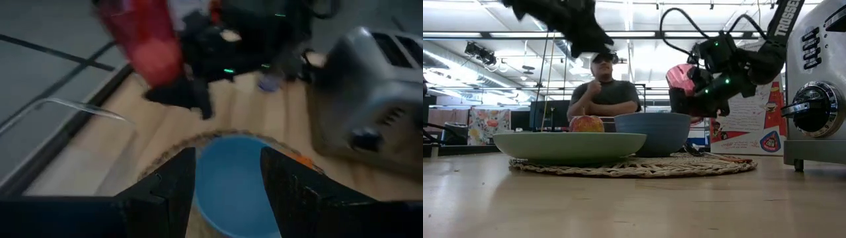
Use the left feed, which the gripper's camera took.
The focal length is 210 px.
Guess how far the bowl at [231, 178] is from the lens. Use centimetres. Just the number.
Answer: 35.2
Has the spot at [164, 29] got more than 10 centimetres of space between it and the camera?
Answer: yes
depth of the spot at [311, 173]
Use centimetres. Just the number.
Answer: 7.6
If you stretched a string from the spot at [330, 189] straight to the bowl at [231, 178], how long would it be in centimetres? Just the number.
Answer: 29.8
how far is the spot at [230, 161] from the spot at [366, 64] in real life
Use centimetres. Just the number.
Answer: 29.3
